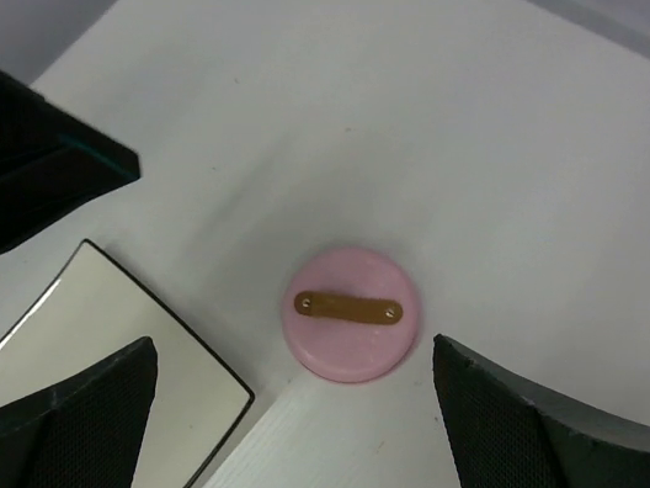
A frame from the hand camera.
Q1. I need to know whether the pink lid is narrow enough for fingers that open to 0.14 m. Is it? (yes/no)
A1. yes

Q2. If the pink lid stays put, which way does the white plate at pixel 60,337 go to reach it, right or left?
A2. right

